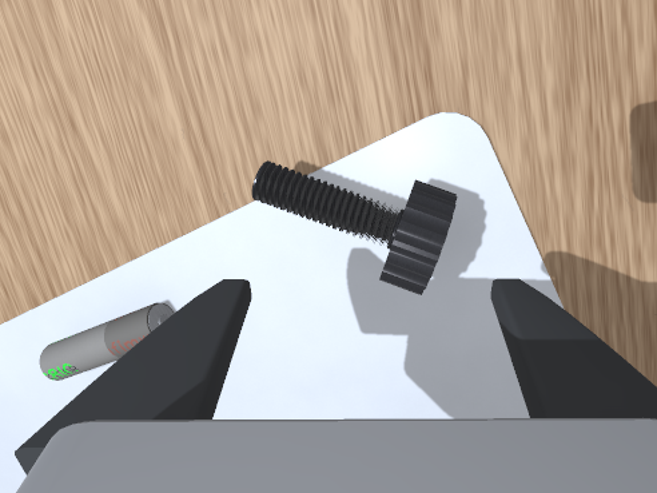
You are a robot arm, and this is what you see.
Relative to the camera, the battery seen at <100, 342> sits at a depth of 22.5 cm.
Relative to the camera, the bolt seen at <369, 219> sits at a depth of 16.4 cm.
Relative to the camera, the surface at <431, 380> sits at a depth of 21.0 cm.
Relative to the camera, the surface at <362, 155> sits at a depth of 18.2 cm.
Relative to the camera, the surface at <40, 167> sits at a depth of 22.5 cm.
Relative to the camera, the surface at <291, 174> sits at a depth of 17.0 cm.
